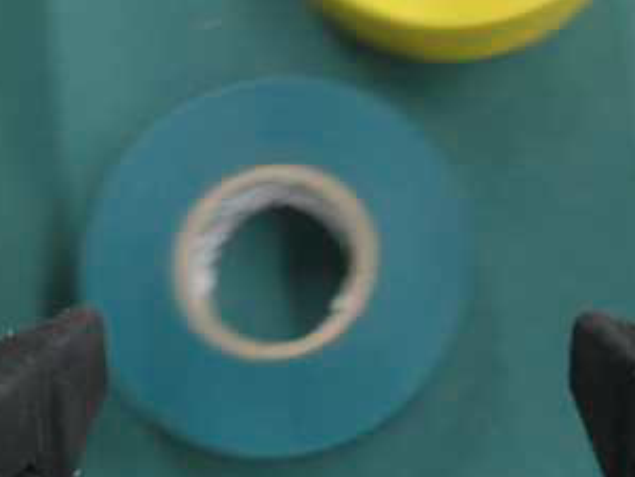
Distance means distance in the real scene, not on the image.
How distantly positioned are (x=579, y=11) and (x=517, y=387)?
0.260 ft

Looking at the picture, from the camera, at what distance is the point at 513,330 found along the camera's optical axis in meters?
0.26

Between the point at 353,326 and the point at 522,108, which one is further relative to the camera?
the point at 522,108

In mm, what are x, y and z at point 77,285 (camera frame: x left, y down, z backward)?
(49, 10, -270)

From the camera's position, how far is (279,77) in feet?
0.92

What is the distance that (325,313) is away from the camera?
0.27 metres

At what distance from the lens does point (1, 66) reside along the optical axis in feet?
0.93

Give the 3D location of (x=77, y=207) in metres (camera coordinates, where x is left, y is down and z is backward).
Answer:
(0.049, -0.006, -0.275)

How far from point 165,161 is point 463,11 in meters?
0.06

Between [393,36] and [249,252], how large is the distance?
0.05m

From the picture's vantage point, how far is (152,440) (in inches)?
10.30

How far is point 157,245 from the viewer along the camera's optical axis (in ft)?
0.83

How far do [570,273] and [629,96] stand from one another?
0.128 ft

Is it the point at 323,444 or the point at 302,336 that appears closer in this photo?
the point at 323,444

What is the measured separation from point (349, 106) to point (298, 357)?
5.0cm

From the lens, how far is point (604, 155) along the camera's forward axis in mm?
271

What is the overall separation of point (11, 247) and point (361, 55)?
0.269ft

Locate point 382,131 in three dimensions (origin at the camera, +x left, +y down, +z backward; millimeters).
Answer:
(-12, -20, -256)

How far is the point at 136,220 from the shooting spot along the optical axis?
256mm

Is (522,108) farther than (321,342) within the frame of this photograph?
Yes

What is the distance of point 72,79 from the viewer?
28.2 centimetres
